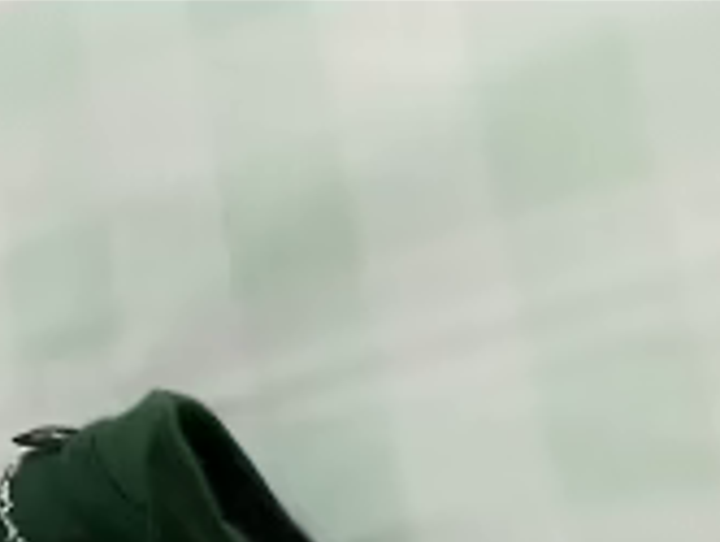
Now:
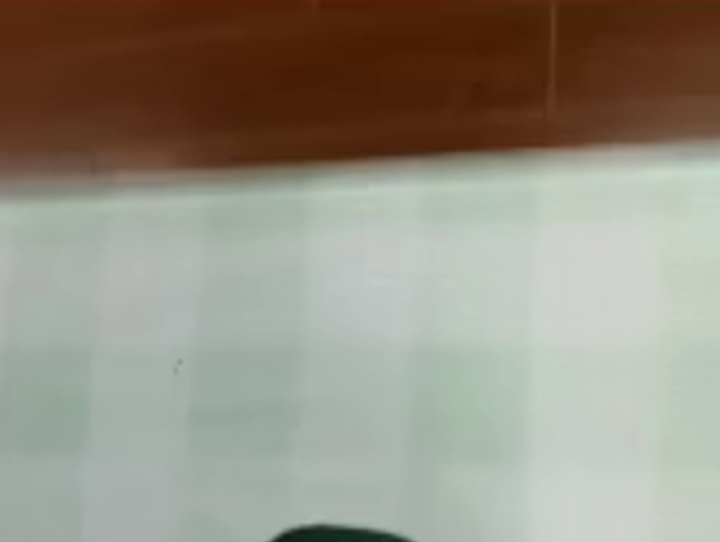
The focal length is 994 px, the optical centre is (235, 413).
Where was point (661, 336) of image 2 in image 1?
out of view
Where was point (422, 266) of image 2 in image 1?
out of view
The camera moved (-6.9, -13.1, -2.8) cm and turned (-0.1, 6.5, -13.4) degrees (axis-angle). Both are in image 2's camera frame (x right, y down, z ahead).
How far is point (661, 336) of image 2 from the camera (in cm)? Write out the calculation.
In image 1: out of view, so can't triangulate
Estimated depth ≈ 33.1 cm
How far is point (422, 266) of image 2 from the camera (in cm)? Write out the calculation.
In image 1: out of view, so can't triangulate
Estimated depth ≈ 35.8 cm
